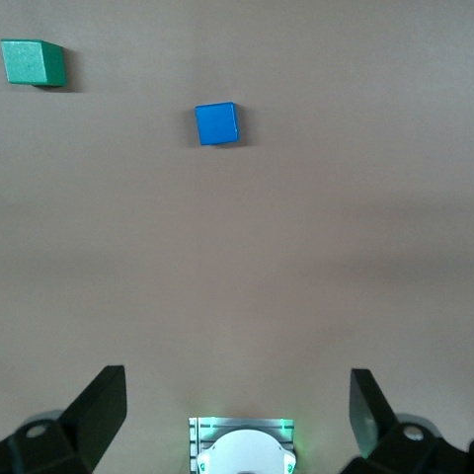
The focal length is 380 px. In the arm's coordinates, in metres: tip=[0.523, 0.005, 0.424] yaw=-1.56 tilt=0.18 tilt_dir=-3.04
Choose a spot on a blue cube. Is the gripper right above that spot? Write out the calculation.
Blue cube: at (216, 122)
Where the gripper would land: (252, 194)
Gap right in the image ≈ -0.044 m
Gap up in the image ≈ 0.102 m
Image right, in the arm's axes = (cos(yaw), sin(yaw)) = (cos(-1.56), sin(-1.56)) = (0.011, -1.000)
Image up, in the arm's axes = (-sin(yaw), cos(yaw)) = (1.000, 0.011)
Move = gap right × image right + gap up × image up = -0.044 × (0.011, -1.000) + 0.102 × (1.000, 0.011) = (0.102, 0.045) m
New position = tip + move = (0.523, 0.005) + (0.102, 0.045) = (0.625, 0.050) m
Length of the move = √(0.102² + 0.045²) = 0.111 m
Lined up (within 0.02 m)? 0.111 ≥ 0.02, so no
